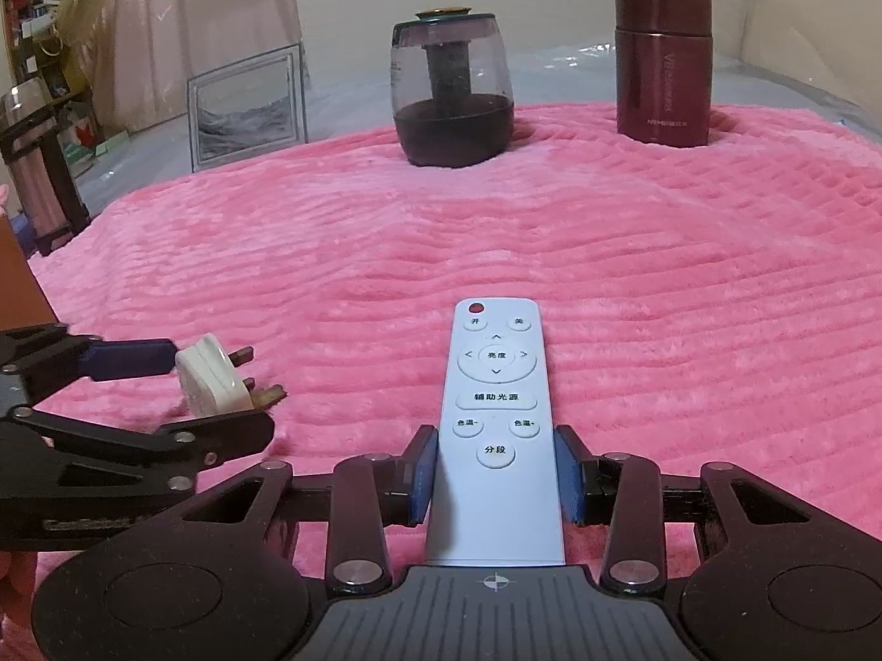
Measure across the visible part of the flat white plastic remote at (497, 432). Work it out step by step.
Actual size ≈ 3.4 cm
Endpoints: (438, 432), (553, 432)
Size in pixels = 553 − 438 = 115 px
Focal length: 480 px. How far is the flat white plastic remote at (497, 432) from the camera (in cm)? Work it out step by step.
Distance from the camera = focal length × actual size / size in pixels = 480 × 3.4 / 115 = 14.2 cm
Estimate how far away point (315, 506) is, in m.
0.083
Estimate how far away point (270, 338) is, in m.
0.248
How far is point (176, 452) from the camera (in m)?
0.123
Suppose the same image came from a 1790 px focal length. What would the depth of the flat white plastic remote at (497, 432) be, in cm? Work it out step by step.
Distance from the camera = focal length × actual size / size in pixels = 1790 × 3.4 / 115 = 52.9 cm
